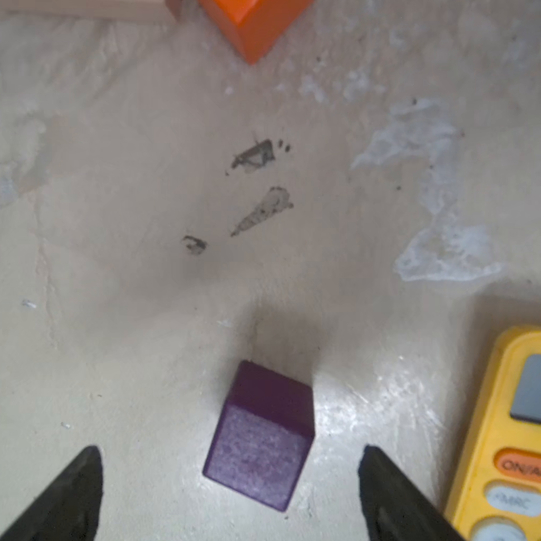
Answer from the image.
**Question:** How far is the purple brick at (260, 436) from the end effector fingertips, in centimeters? Leave out the unit.
**Answer:** 1.9

